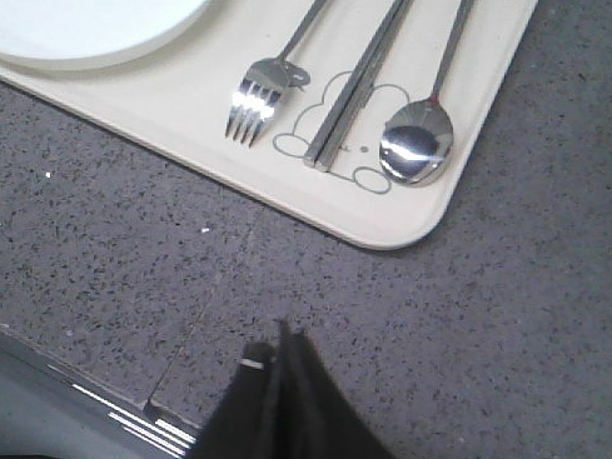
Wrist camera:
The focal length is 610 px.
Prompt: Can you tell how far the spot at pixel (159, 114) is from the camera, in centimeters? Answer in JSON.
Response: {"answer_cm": 33.1}

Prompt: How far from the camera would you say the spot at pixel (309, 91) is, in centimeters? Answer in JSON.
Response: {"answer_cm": 34.9}

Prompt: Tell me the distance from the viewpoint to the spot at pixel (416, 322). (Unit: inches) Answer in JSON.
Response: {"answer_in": 11.5}

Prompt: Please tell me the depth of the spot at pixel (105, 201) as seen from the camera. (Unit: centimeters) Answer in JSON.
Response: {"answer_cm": 30.8}

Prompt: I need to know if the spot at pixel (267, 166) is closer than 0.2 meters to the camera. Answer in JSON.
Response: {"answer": false}

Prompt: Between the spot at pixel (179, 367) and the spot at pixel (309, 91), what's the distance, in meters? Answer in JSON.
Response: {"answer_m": 0.169}

